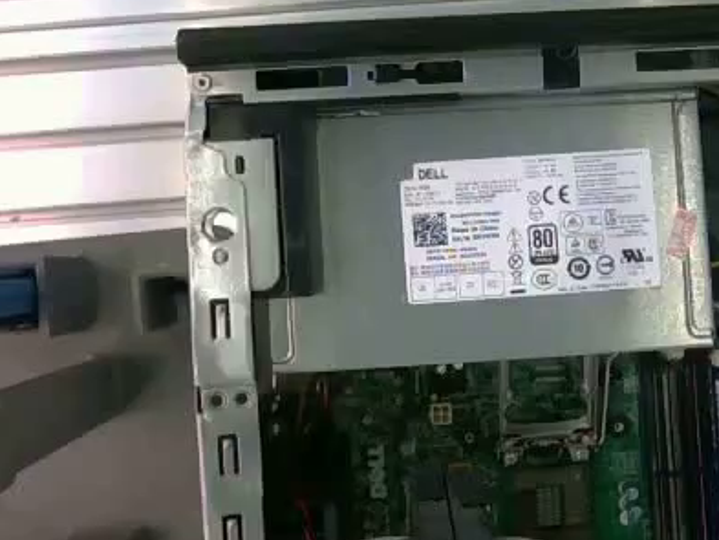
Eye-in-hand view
<question>What's the range from the camera to the point at x=227, y=180 (millimetres)?</question>
<answer>207 mm</answer>
<question>What's the range from the camera to the point at x=531, y=138 (millimetres)?</question>
<answer>216 mm</answer>
<question>What's the range from the camera to the point at x=394, y=125 (millimetres)?</question>
<answer>218 mm</answer>
<question>What's the range from the camera to the point at x=233, y=443 (millimetres)?</question>
<answer>208 mm</answer>
<question>What's the range from the camera to the point at x=483, y=194 (millimetres)?</question>
<answer>218 mm</answer>
